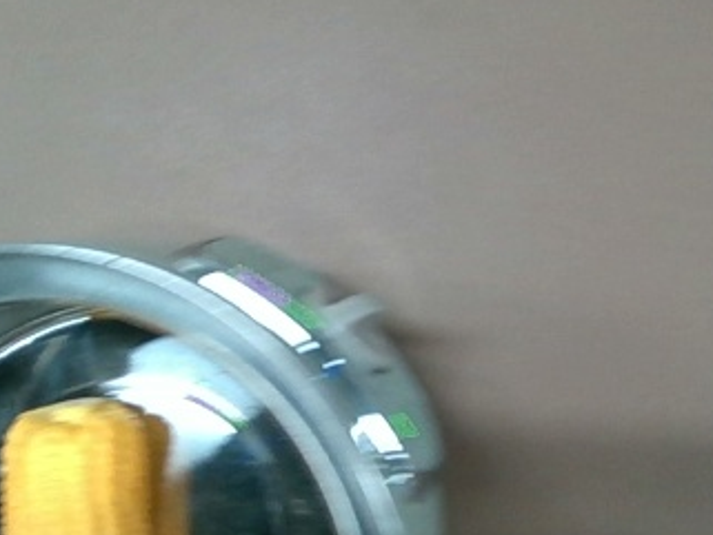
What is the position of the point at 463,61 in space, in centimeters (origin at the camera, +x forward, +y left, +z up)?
(39.1, -4.9, 9.5)

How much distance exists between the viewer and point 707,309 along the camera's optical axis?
0.374m

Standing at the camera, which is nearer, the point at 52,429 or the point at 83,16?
the point at 52,429

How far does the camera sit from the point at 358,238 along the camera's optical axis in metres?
0.396

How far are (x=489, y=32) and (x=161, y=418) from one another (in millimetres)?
221

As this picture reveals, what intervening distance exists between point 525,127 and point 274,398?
18.6 centimetres

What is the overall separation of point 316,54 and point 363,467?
21.2cm

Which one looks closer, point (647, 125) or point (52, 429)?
point (52, 429)

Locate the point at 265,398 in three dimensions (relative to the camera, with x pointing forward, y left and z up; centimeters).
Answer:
(27.3, 2.8, -4.1)

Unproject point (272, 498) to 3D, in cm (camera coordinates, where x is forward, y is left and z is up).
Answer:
(35.1, 3.3, -9.3)

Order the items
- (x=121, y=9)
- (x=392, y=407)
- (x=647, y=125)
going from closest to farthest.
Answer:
(x=392, y=407)
(x=647, y=125)
(x=121, y=9)

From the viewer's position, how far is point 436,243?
0.392 m

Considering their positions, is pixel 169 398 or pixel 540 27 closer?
pixel 169 398

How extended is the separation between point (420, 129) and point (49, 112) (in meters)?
0.175

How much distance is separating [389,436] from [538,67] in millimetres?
195

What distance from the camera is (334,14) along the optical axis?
399 mm

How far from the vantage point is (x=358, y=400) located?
0.907ft

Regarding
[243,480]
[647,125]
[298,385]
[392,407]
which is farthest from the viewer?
[647,125]

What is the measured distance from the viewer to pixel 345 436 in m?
0.263

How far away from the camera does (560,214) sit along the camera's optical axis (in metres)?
0.384

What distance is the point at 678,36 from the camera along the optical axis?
1.239 feet

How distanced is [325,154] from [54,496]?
18.4cm

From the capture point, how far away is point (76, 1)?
0.416 metres
